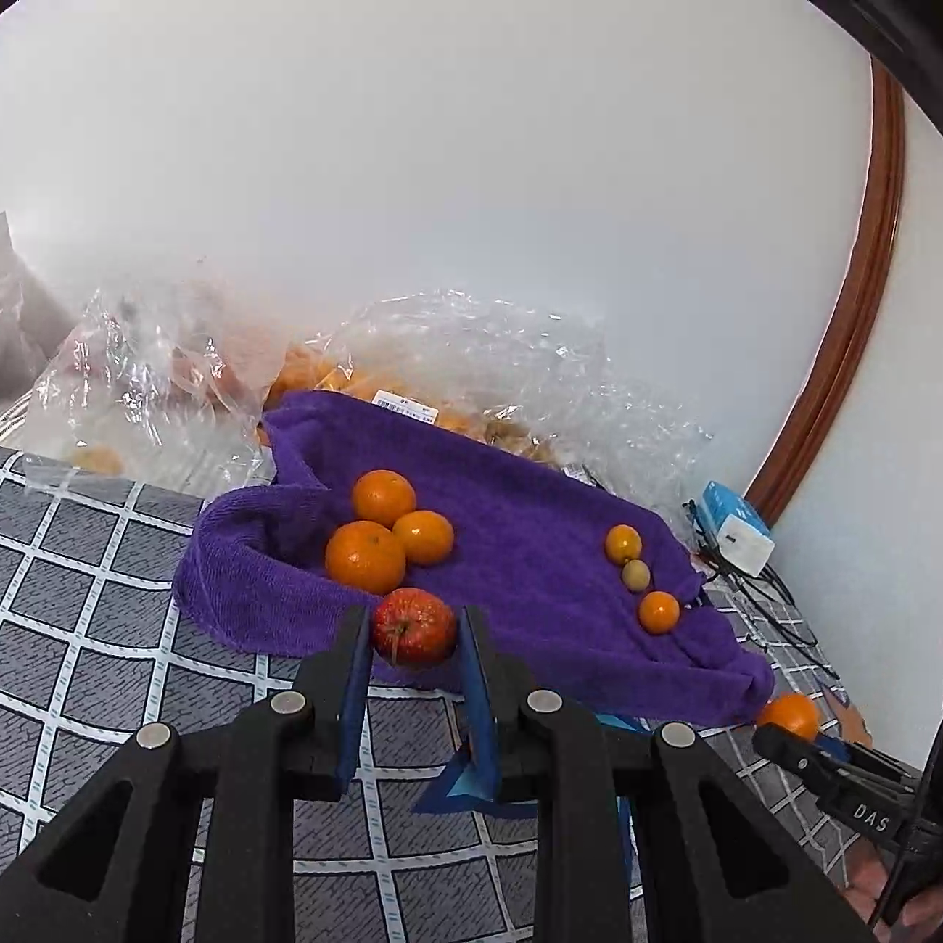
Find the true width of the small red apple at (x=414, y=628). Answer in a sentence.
Measured across, the small red apple at (x=414, y=628) comes to 0.8 inches.
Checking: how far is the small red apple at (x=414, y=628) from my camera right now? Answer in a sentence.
The camera sees the small red apple at (x=414, y=628) at a depth of 4.2 inches.
